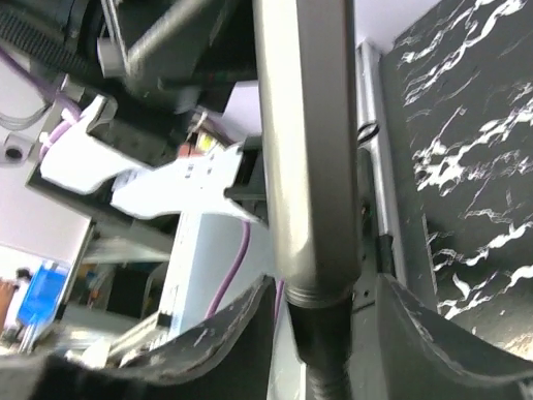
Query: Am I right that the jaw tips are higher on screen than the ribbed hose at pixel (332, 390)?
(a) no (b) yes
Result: b
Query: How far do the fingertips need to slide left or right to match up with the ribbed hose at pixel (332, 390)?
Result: right by 0.1 inches
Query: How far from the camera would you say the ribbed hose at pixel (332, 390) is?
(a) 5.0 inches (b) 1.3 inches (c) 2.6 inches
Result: a
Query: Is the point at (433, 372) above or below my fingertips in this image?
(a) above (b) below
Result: b
